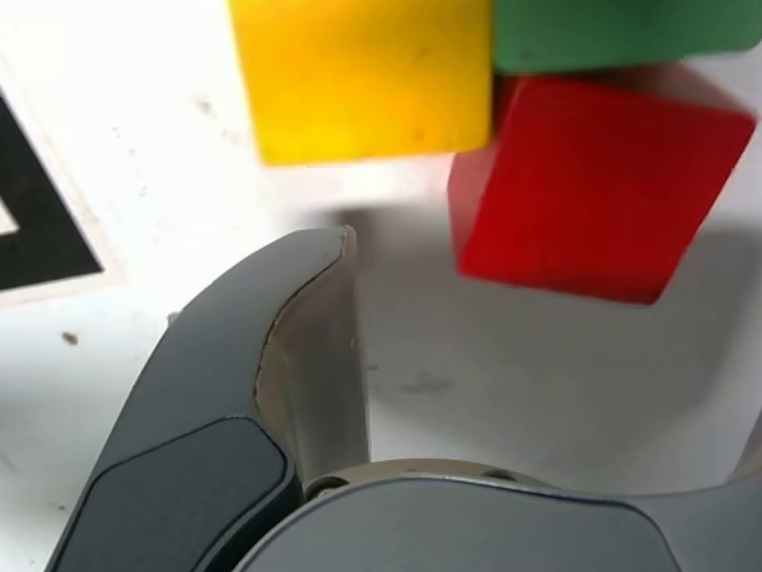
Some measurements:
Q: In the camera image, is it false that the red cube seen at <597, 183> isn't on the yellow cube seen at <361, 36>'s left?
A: No.
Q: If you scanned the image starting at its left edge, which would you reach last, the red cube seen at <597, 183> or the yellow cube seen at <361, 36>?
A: The red cube.
